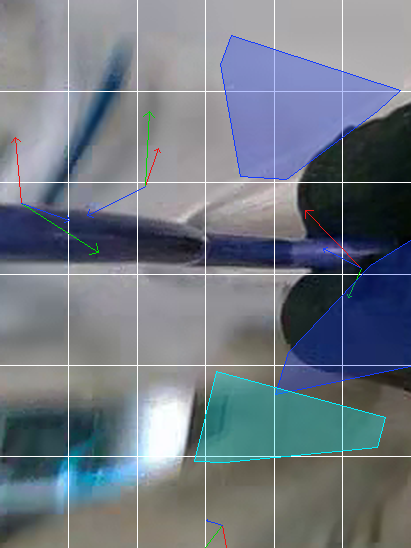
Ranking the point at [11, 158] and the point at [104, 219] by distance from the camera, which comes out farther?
The point at [11, 158].
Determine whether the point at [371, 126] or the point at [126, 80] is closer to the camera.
The point at [371, 126].
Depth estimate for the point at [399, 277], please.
About 6.8 cm.
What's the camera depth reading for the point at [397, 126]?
About 6.9 cm.
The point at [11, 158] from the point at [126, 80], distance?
About 4.7 cm.
